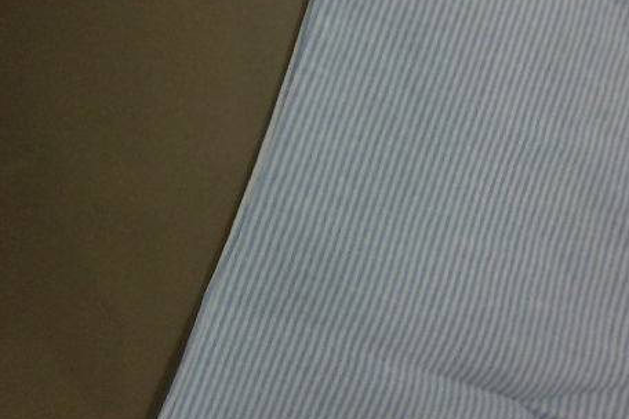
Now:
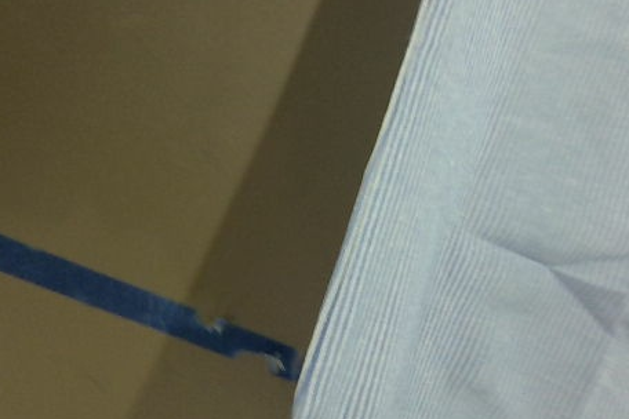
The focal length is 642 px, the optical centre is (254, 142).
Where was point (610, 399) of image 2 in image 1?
out of view
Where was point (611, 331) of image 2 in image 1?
out of view
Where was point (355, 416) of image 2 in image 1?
out of view
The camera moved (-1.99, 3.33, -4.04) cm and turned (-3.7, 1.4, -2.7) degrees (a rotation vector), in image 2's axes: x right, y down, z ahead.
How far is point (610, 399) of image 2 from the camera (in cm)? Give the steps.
In image 1: out of view, so can't triangulate
Depth by eye ≈ 21.8 cm
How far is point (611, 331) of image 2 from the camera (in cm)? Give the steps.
In image 1: out of view, so can't triangulate
Depth by eye ≈ 22.0 cm
